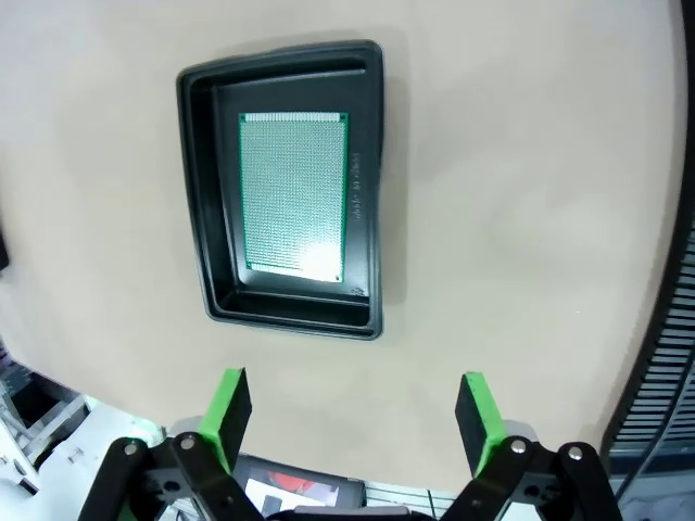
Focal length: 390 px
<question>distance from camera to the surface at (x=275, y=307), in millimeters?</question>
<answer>Roughly 288 mm.</answer>
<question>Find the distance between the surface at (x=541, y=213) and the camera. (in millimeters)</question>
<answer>It's 229 mm away.</answer>
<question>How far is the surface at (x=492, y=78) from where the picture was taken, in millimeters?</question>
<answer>The surface at (x=492, y=78) sits about 207 mm away.</answer>
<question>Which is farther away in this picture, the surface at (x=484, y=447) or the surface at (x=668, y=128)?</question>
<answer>Probably the surface at (x=668, y=128).</answer>
